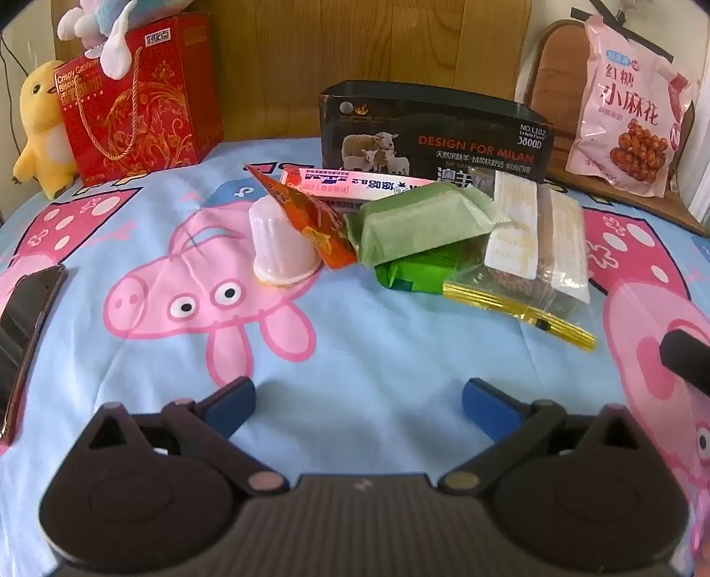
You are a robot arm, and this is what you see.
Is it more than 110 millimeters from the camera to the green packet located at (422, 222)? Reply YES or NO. YES
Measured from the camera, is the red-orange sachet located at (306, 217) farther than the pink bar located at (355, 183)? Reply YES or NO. NO
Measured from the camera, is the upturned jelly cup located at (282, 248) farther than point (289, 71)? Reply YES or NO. NO
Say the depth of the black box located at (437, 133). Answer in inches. 9.1 inches
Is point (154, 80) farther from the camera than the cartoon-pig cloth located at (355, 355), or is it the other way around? point (154, 80)
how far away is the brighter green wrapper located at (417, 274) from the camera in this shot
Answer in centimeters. 17.9 centimeters
